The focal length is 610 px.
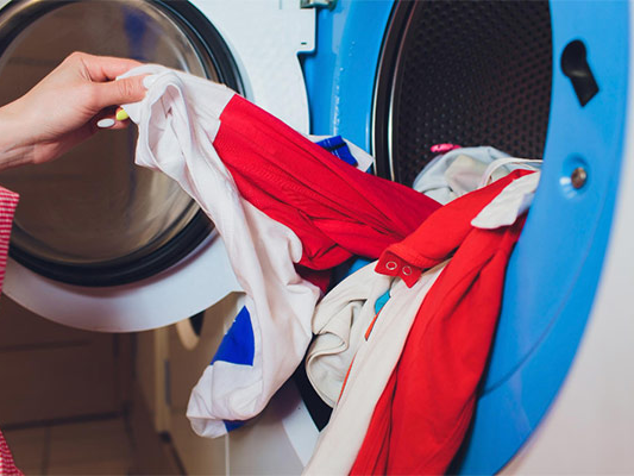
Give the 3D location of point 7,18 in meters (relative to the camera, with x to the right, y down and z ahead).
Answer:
(-0.34, -0.24, 0.68)

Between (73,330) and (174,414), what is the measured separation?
2.15ft

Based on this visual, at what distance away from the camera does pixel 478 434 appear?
18.6 inches

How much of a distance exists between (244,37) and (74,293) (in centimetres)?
38

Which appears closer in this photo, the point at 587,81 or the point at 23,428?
the point at 587,81

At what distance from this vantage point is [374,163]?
789 mm

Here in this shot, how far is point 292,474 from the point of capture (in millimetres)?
682

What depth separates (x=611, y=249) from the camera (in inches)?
13.2

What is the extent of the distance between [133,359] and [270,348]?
4.69 feet

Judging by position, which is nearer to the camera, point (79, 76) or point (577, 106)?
point (577, 106)

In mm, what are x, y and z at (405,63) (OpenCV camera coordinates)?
(115, -227, 799)

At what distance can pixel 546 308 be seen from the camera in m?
0.40

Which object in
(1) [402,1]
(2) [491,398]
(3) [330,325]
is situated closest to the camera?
(2) [491,398]

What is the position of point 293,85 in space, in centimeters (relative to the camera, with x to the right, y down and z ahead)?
(-3, -19, 77)

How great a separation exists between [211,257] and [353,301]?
0.23 meters

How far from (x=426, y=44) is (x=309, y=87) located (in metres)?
0.16

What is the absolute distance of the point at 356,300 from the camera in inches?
25.4

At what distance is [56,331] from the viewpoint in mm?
1868

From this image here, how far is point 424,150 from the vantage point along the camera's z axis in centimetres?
84

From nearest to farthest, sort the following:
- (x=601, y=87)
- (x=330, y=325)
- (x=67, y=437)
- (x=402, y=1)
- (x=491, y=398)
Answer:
(x=601, y=87) < (x=491, y=398) < (x=330, y=325) < (x=402, y=1) < (x=67, y=437)

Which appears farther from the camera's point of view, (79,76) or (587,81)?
(79,76)

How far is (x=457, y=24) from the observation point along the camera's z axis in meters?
0.81

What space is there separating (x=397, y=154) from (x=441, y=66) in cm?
15
